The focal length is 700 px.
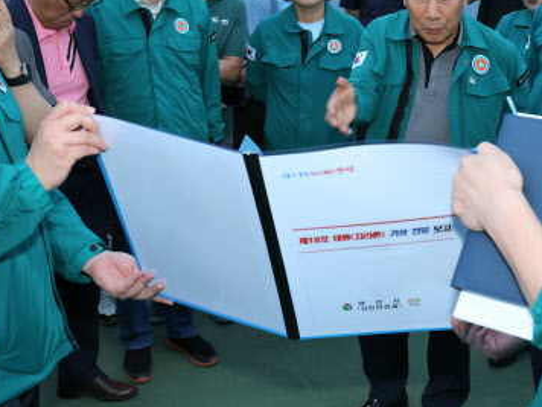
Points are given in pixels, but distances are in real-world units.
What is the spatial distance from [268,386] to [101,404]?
0.72 metres

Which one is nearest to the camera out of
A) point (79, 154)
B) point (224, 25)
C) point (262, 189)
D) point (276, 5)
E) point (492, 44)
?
point (79, 154)

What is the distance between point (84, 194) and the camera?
10.3 ft

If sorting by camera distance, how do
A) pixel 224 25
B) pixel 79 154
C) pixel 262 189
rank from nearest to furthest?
pixel 79 154, pixel 262 189, pixel 224 25

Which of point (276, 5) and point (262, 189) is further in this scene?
point (276, 5)

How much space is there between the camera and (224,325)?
3.82 metres

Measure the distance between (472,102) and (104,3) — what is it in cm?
181

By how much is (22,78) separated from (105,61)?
97 cm

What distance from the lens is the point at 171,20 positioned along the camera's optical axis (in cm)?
337

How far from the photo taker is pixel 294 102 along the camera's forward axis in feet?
12.8

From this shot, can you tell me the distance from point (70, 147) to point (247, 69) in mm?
2726

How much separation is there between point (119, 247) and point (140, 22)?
137cm

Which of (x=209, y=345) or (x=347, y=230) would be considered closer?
(x=347, y=230)

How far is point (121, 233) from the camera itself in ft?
12.8

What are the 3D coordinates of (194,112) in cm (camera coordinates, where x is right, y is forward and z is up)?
(-37, 350, 45)

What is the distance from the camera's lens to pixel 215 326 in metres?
3.82

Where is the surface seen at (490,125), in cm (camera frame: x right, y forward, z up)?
(86, 268, 30)

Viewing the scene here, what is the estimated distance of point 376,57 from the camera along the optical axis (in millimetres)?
2703

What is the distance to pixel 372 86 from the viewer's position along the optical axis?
267cm

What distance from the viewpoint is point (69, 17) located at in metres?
2.96

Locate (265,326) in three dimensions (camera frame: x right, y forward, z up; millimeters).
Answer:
(-11, 2115, -356)

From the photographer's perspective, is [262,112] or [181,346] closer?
[181,346]

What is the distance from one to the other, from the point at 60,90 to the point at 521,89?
1952 mm
